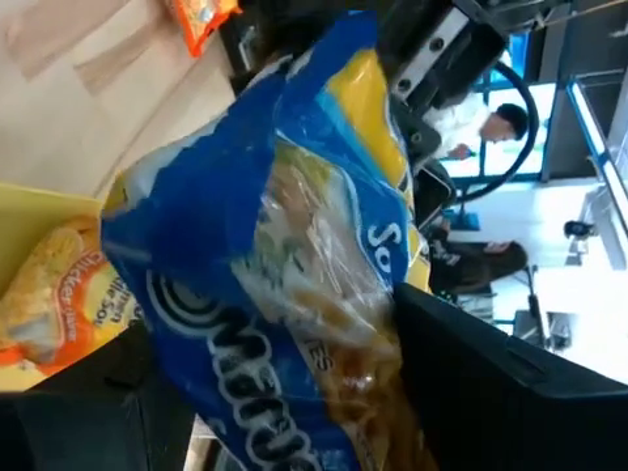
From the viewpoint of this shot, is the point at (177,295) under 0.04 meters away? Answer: no
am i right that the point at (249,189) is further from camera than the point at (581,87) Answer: no
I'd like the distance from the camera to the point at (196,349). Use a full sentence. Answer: The distance between the lens and the point at (196,349) is 0.074 meters.
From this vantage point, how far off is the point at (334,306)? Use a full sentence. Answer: The point at (334,306) sits 0.081 meters from the camera.
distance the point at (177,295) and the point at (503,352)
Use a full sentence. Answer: The 3D distance between the point at (177,295) and the point at (503,352) comes to 0.057 meters.
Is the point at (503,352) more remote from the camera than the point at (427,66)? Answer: no
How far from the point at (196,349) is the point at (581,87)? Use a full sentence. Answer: The actual distance between the point at (581,87) and the point at (196,349) is close to 4.695 meters.
